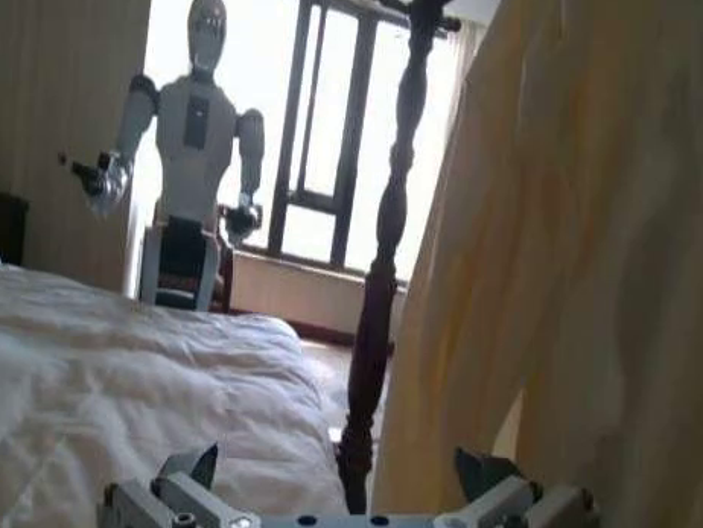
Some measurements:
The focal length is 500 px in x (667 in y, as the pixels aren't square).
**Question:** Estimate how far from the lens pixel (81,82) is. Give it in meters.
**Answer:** Around 3.17 meters.

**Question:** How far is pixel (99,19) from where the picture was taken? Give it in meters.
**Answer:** Around 3.18 meters.

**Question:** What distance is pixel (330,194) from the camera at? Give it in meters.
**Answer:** Around 4.49 meters.

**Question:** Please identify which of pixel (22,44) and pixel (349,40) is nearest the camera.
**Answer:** Pixel (22,44).

